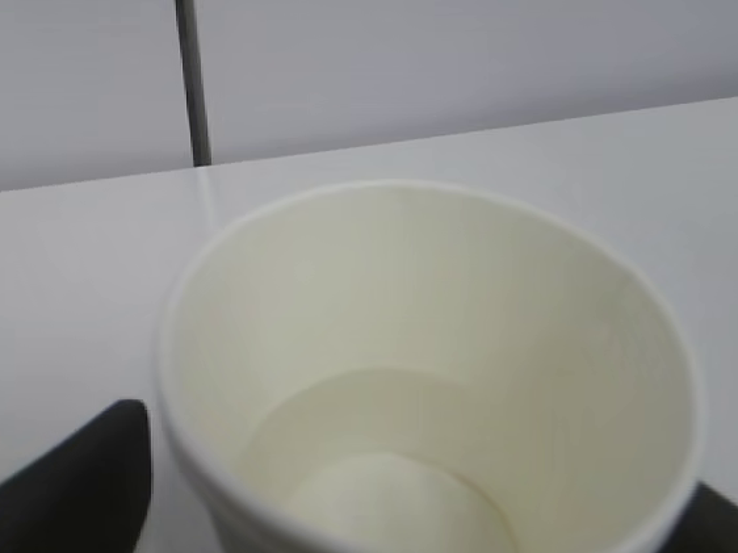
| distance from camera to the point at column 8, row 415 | 17 centimetres. |
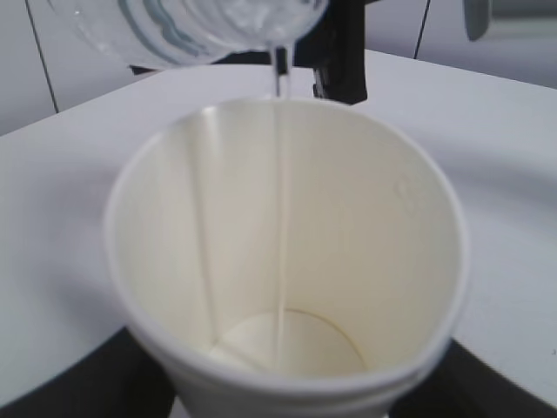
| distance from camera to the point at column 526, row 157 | 38 centimetres. |
